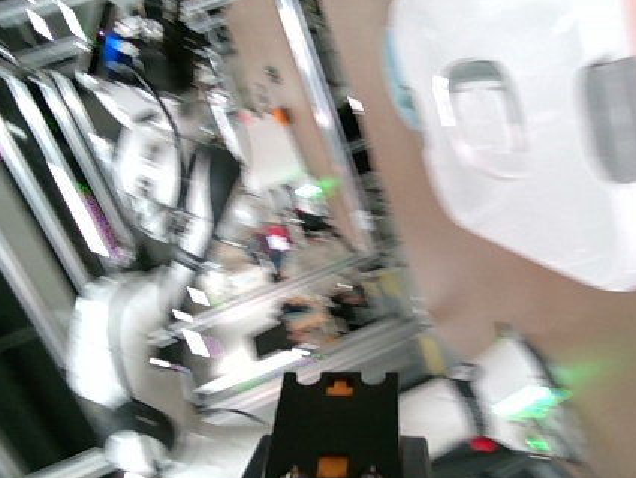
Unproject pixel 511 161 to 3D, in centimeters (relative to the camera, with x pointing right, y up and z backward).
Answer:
(14.5, 5.8, -42.3)

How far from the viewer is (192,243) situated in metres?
0.60

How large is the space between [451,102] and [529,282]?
1.480 ft

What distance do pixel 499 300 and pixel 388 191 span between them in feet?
1.87

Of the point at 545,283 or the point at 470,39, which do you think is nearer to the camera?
the point at 470,39

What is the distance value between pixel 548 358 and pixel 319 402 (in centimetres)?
84.6

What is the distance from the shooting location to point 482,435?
3.084 feet

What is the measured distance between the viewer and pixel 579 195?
34.9cm

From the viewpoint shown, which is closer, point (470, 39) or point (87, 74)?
point (470, 39)

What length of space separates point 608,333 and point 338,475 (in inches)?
25.85

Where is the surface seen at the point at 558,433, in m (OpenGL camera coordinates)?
(0.401, -0.325, -0.914)

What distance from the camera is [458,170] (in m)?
0.53

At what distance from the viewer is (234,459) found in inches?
28.66

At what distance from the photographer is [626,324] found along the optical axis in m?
0.63

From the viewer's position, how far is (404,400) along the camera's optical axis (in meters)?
0.95

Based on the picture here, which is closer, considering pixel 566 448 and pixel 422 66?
pixel 422 66

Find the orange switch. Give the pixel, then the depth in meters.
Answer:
(334, 474), 0.122 meters

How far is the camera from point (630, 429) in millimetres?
703
